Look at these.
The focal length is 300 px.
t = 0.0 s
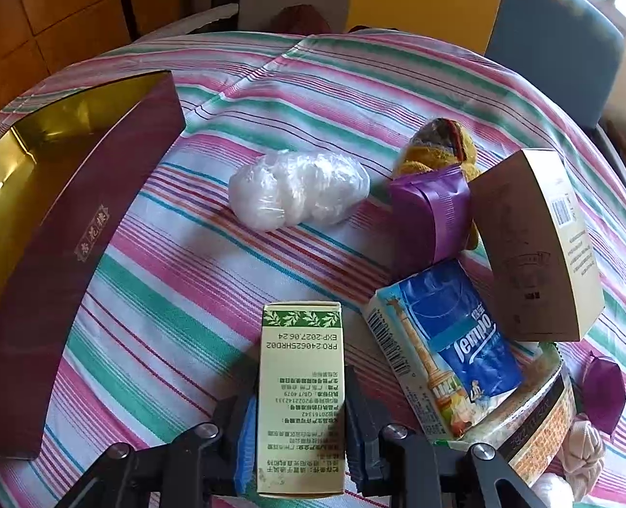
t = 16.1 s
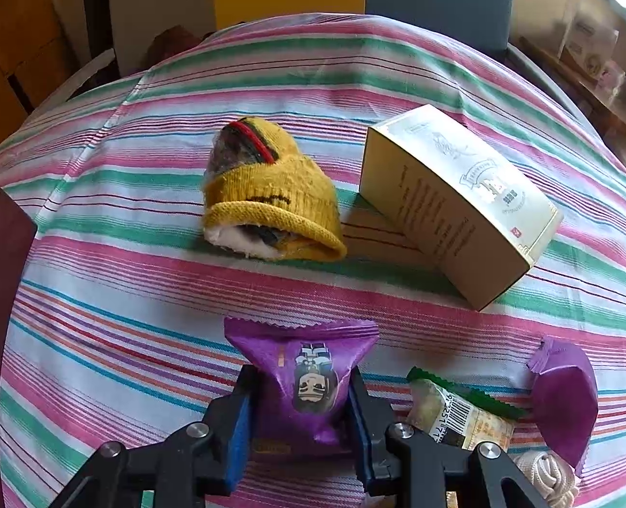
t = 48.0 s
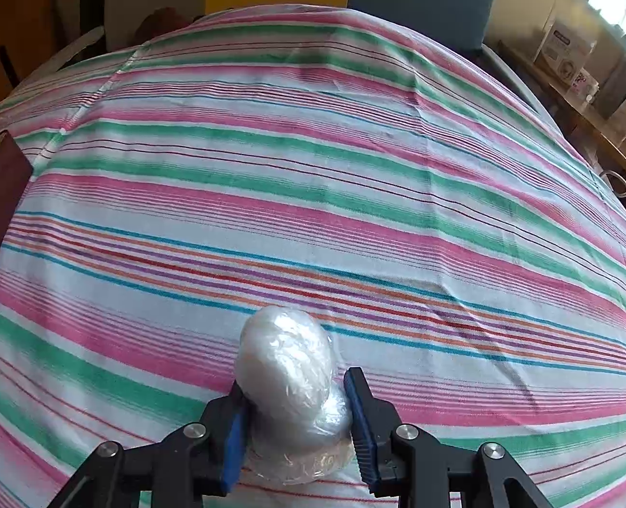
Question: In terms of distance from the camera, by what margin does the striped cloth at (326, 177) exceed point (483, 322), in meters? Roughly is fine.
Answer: 0.04 m

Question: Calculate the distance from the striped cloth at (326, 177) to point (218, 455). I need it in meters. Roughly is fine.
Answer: 0.16 m

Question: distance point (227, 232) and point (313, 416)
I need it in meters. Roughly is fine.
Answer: 0.11 m

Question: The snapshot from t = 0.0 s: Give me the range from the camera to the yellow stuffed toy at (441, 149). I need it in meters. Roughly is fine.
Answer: 0.15 m

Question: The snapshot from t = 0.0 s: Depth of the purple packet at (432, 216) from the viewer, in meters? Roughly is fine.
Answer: 0.12 m

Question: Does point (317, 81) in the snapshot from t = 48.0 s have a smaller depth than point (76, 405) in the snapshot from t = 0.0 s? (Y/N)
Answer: N

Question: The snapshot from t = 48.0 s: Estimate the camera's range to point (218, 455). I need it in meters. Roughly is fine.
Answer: 0.06 m

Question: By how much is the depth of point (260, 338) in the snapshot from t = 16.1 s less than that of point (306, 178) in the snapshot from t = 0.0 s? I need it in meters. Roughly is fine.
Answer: 0.04 m

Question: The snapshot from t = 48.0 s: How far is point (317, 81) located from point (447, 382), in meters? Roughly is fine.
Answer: 0.27 m

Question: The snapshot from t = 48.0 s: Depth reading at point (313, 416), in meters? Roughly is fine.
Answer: 0.09 m

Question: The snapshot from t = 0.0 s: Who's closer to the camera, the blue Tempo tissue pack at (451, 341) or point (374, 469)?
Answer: point (374, 469)

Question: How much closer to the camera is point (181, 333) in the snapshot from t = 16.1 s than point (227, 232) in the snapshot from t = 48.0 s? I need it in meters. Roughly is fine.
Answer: 0.03 m

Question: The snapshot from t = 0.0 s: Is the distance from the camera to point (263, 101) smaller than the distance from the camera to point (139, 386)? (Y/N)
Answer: N

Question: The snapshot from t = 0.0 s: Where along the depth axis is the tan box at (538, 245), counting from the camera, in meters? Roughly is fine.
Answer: 0.11 m

